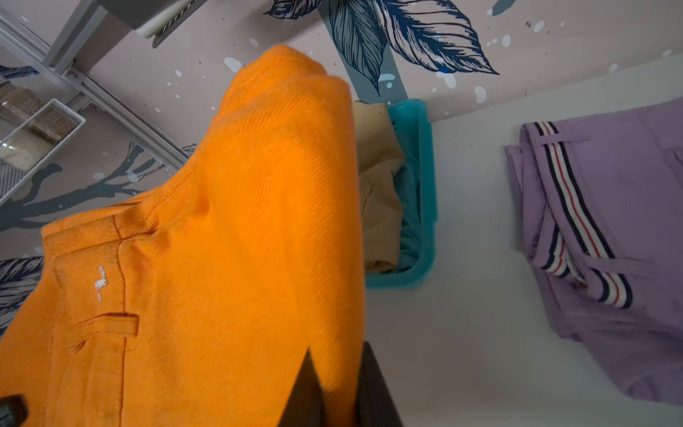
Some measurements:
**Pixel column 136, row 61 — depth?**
51.1 cm

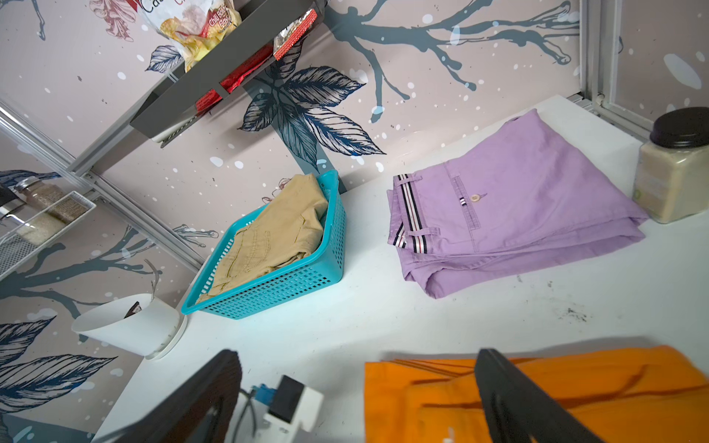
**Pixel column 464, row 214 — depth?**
38.9 cm

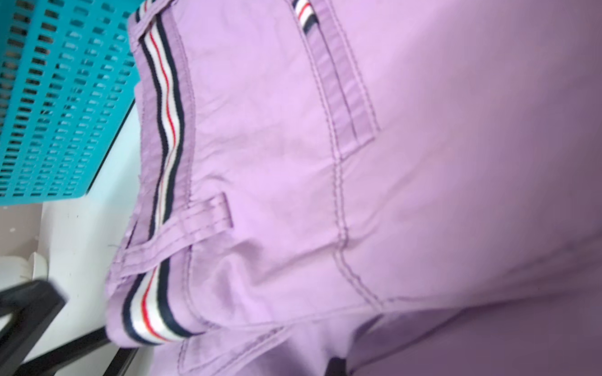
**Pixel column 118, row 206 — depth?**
32.6 cm

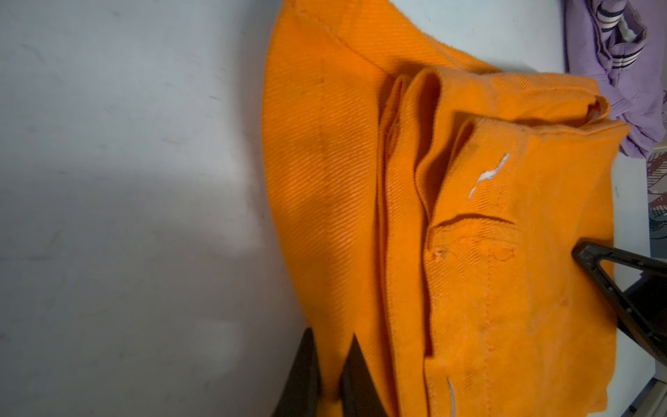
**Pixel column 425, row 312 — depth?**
11.6 cm

